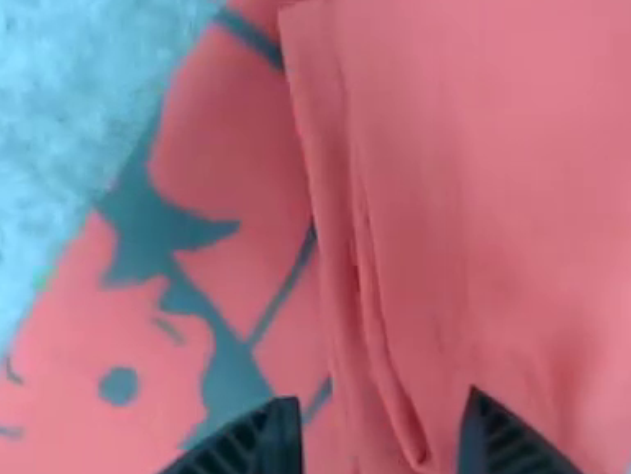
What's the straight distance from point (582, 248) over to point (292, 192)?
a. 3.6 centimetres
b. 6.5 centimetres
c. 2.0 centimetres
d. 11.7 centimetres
b
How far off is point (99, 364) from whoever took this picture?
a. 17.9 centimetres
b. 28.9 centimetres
a
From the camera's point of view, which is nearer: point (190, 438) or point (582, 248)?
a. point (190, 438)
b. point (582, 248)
b
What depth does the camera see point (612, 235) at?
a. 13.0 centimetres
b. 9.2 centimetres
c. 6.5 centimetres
a
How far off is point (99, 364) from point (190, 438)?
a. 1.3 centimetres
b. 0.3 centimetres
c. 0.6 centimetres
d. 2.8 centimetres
d
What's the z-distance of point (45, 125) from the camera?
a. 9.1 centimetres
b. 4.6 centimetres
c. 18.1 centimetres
c
